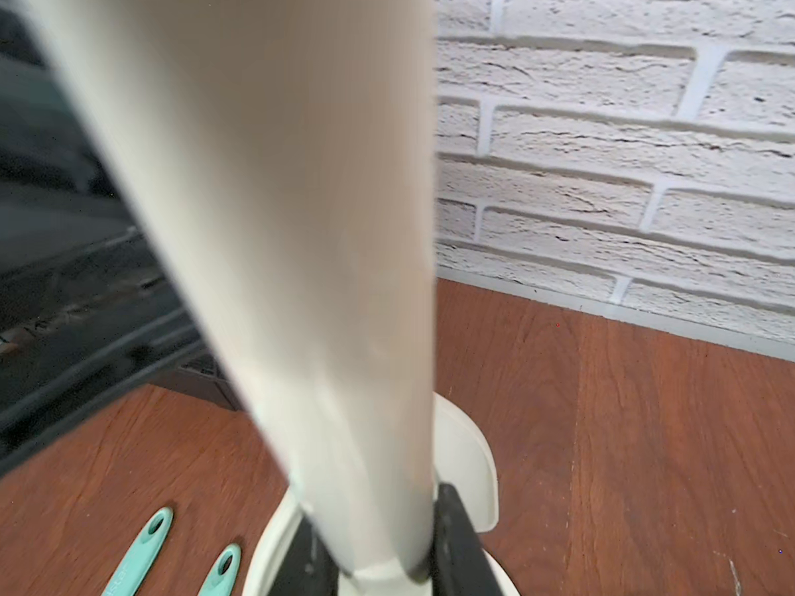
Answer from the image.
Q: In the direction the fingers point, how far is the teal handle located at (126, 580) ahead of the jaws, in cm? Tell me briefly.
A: Close to 10.8 centimeters.
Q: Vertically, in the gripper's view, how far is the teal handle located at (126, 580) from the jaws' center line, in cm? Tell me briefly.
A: Move 21.5 centimeters down.
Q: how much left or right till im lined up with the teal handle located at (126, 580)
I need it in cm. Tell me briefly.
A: It's 17.1 centimeters to the left.
